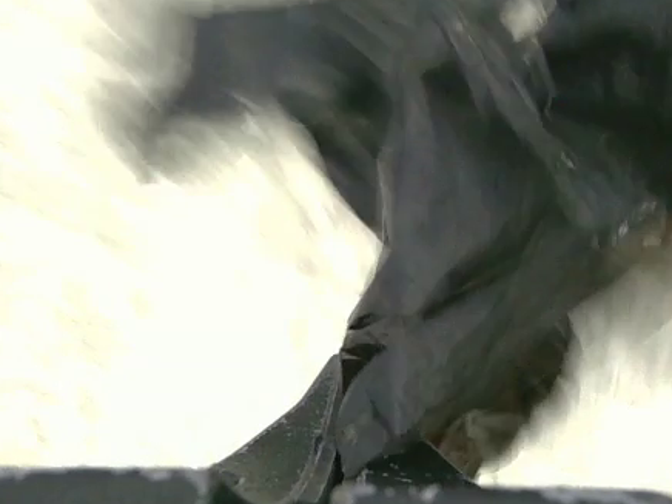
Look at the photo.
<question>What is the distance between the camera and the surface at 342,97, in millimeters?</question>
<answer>331 mm</answer>
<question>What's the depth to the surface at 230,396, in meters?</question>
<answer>0.344 m</answer>
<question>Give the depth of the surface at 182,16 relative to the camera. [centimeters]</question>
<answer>36.9 cm</answer>
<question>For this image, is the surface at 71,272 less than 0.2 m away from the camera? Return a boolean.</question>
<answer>false</answer>
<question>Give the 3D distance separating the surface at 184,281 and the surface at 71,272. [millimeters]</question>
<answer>78 mm</answer>
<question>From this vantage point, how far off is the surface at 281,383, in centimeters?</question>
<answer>33.5 cm</answer>
